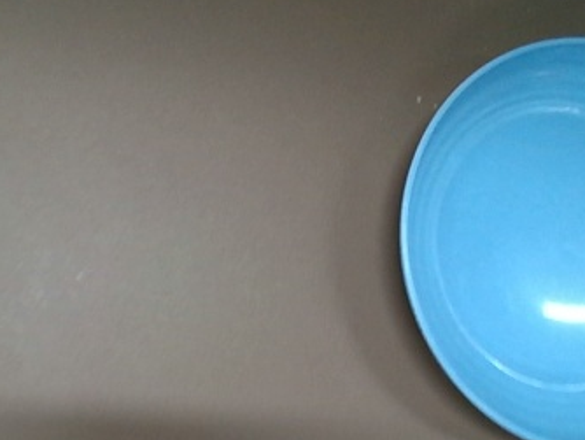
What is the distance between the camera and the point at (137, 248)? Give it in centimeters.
approx. 30.3 centimeters
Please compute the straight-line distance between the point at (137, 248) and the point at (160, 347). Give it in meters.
approx. 0.046 meters
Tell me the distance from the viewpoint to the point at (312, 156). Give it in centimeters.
approx. 33.6 centimeters
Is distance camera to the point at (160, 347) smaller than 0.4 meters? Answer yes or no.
yes
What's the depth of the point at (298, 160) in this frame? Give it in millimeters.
approx. 333 millimeters
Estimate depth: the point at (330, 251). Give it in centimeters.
approx. 33.0 centimeters
